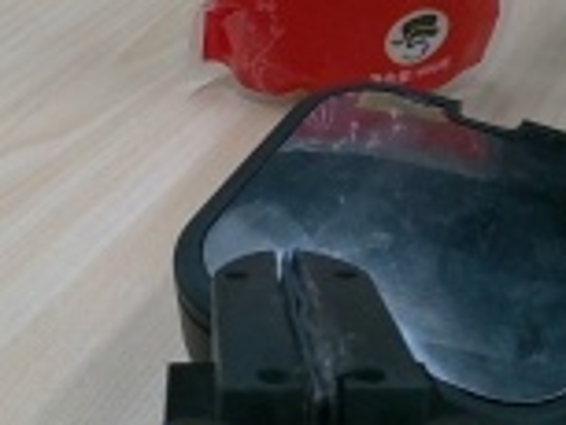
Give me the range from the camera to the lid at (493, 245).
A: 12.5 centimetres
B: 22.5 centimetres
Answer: A
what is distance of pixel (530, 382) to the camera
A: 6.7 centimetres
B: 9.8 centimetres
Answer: B
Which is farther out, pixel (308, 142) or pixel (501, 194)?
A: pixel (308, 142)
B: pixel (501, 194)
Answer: A
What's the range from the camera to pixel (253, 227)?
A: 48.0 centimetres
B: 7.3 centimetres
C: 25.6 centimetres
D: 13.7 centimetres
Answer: D
